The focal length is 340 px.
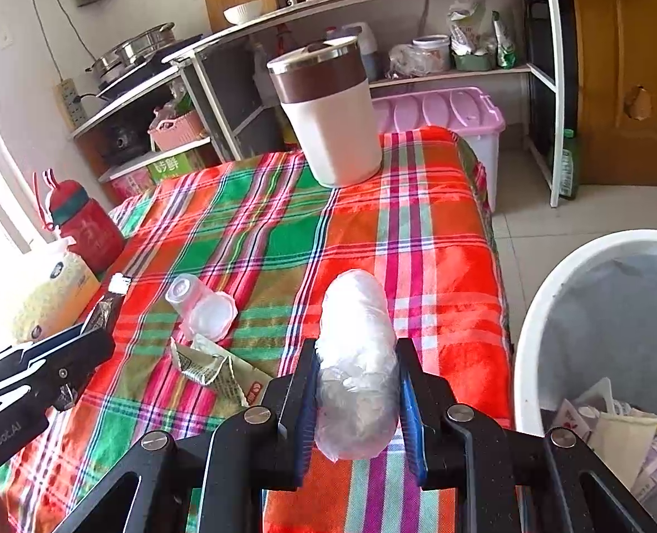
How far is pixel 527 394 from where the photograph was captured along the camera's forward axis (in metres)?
0.138

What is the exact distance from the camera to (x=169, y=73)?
83.0 centimetres

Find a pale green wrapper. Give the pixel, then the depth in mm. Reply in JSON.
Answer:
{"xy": [215, 369], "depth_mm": 199}

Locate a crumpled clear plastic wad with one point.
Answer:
[357, 364]

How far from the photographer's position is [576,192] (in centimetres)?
88.5

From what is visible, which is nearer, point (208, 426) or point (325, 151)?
point (208, 426)

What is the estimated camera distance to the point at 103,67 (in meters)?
1.073

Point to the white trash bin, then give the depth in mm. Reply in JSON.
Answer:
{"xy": [535, 336], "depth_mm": 157}

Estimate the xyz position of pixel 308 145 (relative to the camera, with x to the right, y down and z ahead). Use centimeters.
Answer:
(-2.0, -11.3, 30.8)

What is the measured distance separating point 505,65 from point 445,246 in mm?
1029

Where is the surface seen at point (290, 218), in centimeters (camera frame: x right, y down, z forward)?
(-3.5, -4.5, 31.6)

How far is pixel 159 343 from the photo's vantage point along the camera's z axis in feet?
0.816

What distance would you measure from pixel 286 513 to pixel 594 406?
23.9 cm

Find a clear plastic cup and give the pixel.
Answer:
(201, 305)

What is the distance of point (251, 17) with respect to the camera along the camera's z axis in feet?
2.515

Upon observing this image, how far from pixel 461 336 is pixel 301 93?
0.752ft

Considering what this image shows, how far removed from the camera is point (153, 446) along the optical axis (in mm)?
66

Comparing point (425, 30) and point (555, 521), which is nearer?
point (555, 521)

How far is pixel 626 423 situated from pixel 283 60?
0.374m

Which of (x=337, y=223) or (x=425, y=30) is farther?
(x=425, y=30)

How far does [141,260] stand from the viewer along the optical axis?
0.356 metres
